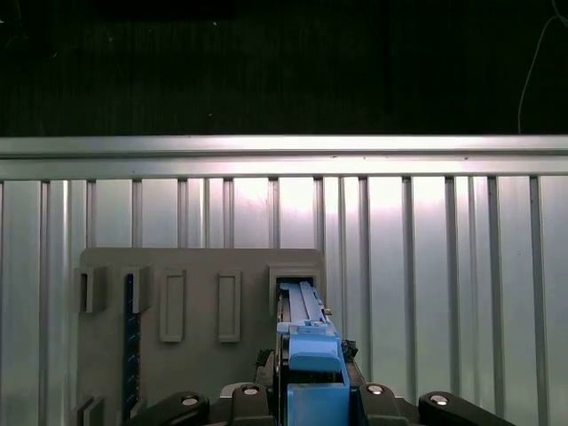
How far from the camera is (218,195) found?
1.003ft

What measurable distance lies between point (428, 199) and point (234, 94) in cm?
95.4

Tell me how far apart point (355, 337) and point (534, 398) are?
17.1cm

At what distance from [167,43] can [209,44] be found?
0.135 metres

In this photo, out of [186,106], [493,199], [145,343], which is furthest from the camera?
[186,106]

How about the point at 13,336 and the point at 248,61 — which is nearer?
the point at 13,336

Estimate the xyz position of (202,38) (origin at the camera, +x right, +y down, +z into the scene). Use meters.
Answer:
(-0.265, -0.583, 1.138)

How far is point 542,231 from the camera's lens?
31.6 centimetres

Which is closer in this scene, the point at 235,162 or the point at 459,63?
the point at 235,162

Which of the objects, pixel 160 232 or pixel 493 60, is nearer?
pixel 160 232

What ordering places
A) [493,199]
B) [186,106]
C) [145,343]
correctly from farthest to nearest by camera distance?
[186,106] > [493,199] > [145,343]

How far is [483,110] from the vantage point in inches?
45.72

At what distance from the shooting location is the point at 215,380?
29.1 cm

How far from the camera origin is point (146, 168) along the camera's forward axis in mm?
304

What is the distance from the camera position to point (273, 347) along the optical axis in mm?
293

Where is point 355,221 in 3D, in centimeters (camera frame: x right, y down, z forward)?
(6.3, 0.4, 31.0)

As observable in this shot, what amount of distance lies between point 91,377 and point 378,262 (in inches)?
10.29

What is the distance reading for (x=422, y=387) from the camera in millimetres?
307

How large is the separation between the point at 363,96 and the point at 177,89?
60.4 cm

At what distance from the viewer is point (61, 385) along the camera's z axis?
29.5 cm

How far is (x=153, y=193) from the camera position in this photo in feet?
0.995

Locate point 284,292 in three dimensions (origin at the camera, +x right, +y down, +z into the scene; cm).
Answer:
(0.0, 4.9, 22.9)
